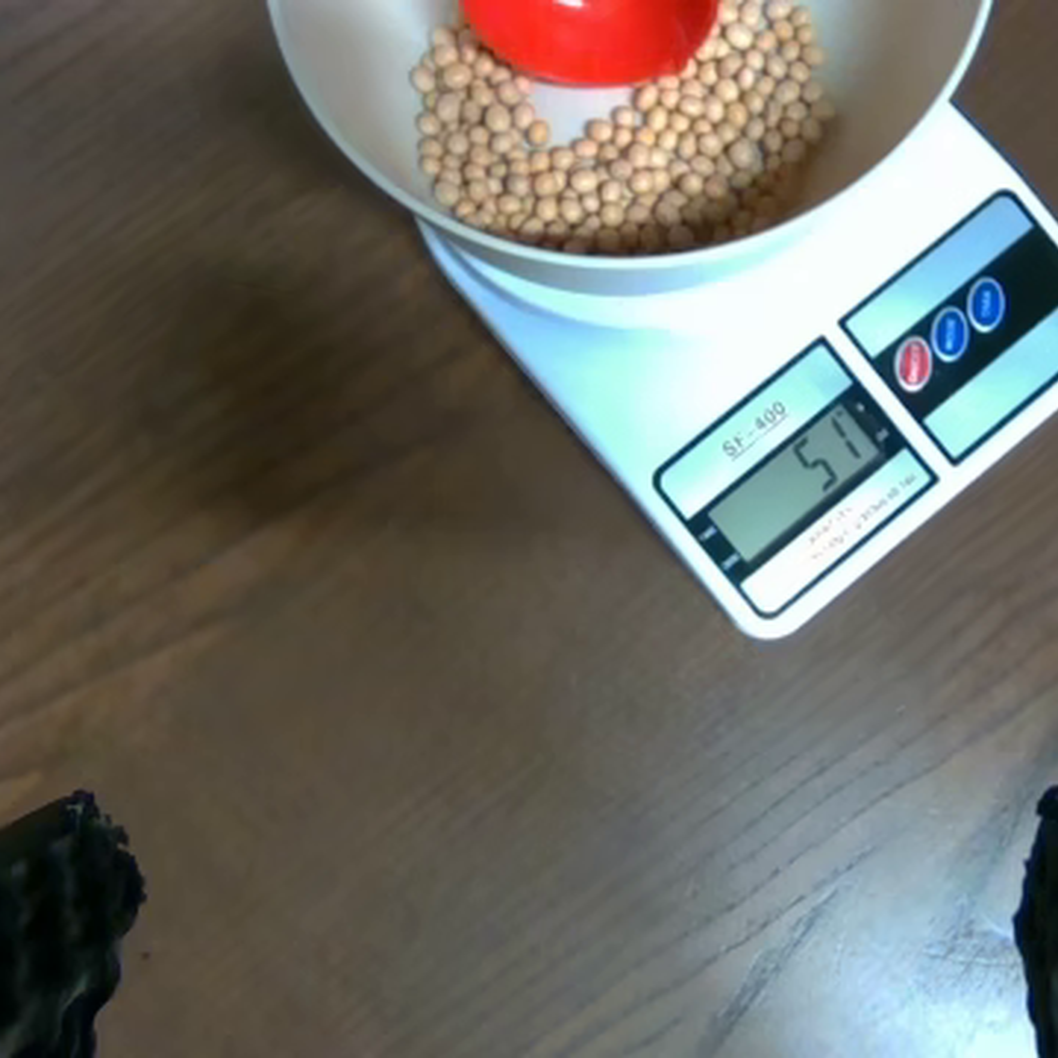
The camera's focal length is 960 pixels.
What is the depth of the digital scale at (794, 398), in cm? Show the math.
Real size ≈ 15.4 cm
Opposite edges: (589, 444), (969, 125)
Apparent size = sqrt((969 - 589)^2 + (444 - 125)^2) = 496 px
Distance = focal length * real size / apparent size = 960 * 15.4 / 496 = 29.8 cm
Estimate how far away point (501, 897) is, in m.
0.290
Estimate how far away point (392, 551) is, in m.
0.304
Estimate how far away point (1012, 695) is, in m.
0.294
